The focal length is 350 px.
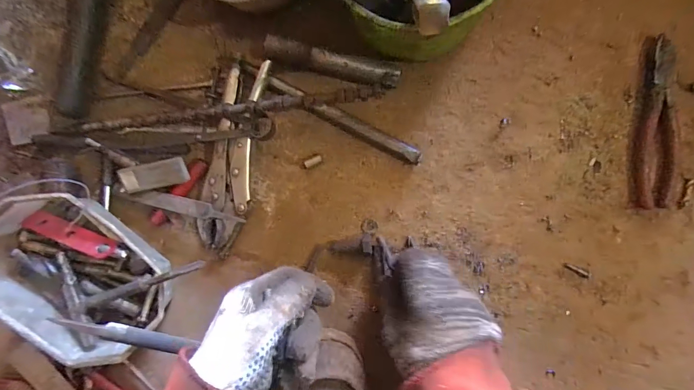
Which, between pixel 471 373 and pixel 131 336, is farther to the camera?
pixel 131 336

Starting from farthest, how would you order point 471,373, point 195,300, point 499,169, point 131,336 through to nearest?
point 195,300 > point 499,169 > point 131,336 > point 471,373

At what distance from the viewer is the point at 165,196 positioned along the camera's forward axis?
397 millimetres

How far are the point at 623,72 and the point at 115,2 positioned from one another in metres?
0.549

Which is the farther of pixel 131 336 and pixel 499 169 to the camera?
pixel 499 169

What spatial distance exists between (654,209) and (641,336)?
0.143 metres

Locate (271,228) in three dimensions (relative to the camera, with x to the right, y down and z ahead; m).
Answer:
(-0.088, 0.039, 0.409)

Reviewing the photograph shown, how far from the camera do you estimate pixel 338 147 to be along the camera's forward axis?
40.0 centimetres

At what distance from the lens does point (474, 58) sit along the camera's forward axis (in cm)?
37.6

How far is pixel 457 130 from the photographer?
0.386 m

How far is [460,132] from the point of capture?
15.22 inches

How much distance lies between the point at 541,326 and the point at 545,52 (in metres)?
0.300

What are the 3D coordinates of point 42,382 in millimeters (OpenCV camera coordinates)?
(-327, 201, 376)

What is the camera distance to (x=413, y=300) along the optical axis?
30.2 cm

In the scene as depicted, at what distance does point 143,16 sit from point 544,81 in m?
0.442

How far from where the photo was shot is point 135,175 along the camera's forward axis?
1.261 ft

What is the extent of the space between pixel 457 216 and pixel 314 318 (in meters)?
0.193

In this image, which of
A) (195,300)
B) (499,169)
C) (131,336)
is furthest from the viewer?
(195,300)

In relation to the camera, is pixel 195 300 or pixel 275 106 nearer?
pixel 275 106

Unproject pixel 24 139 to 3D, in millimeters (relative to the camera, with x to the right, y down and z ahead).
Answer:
(-377, -65, 409)

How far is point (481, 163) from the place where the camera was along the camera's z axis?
390mm

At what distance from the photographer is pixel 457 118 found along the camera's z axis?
38.4cm

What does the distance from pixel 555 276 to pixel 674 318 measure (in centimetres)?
13.4
